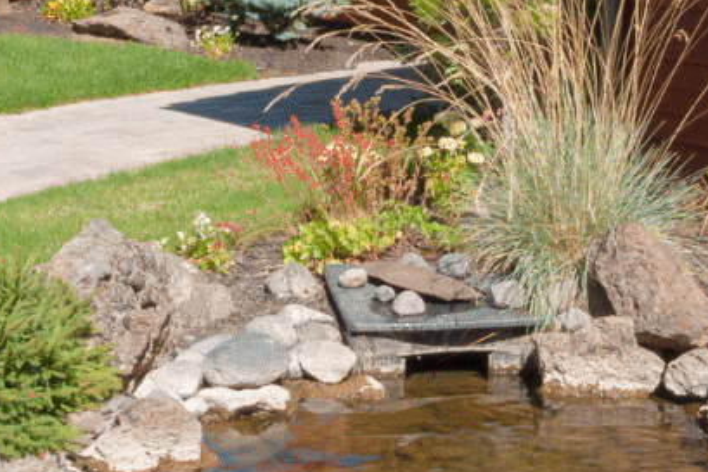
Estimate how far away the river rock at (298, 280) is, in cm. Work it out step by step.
Edges: (265, 285), (323, 285)
Actual size ~ 21.5 cm
Apparent size = 323 - 265 = 58 px
Focal length ~ 1580 px
Distance = focal length * actual size / apparent size = 1580 * 21.5 / 58 = 585.7 cm
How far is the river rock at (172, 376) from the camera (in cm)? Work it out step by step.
Edges: (134, 397), (203, 360)
Actual size ~ 25.6 cm
Apparent size = sqrt((203 - 134)**2 + (397 - 360)**2) = 78 px
Distance = focal length * actual size / apparent size = 1580 * 25.6 / 78 = 518.6 cm
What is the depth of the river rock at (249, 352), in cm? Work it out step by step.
Edges: (204, 358), (290, 358)
Actual size ~ 28.5 cm
Apparent size = 290 - 204 = 86 px
Distance = focal length * actual size / apparent size = 1580 * 28.5 / 86 = 523.6 cm
